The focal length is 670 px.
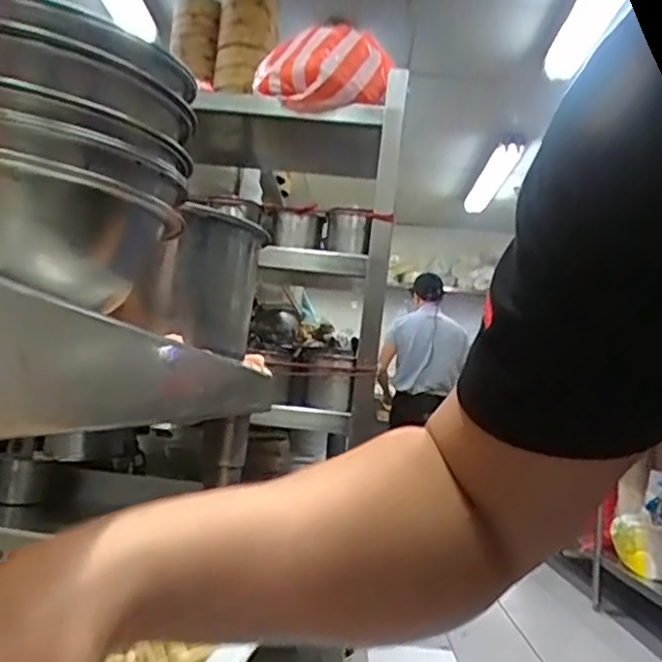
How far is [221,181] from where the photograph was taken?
5.620 feet

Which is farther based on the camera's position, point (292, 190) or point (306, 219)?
point (292, 190)

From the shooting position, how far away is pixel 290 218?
135.3cm

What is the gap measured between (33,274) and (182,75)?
14.3 centimetres

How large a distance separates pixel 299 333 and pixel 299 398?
0.53 meters

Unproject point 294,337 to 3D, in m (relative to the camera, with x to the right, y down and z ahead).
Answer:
(-0.097, 0.017, 1.789)

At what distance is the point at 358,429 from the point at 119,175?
976 mm

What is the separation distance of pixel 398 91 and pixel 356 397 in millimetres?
607

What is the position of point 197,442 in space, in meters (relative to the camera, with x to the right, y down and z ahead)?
(-0.136, 0.113, 0.686)

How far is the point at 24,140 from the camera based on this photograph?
0.30 m

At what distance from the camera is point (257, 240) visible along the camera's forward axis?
23.31 inches

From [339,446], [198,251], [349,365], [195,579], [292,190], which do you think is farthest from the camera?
[292,190]

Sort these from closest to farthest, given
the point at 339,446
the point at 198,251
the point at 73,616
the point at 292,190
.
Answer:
the point at 73,616
the point at 198,251
the point at 339,446
the point at 292,190

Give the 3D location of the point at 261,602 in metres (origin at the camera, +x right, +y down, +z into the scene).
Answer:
(-0.028, 0.108, 0.270)

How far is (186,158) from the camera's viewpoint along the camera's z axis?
1.280ft

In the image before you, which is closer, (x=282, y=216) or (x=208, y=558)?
(x=208, y=558)

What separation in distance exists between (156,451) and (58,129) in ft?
1.30

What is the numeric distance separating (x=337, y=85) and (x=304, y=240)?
1.001ft

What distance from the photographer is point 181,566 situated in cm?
24.6

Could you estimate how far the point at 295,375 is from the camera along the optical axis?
129.0 centimetres

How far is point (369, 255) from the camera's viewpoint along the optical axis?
50.56 inches

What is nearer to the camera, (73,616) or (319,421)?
(73,616)

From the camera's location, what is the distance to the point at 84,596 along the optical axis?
21.4 cm
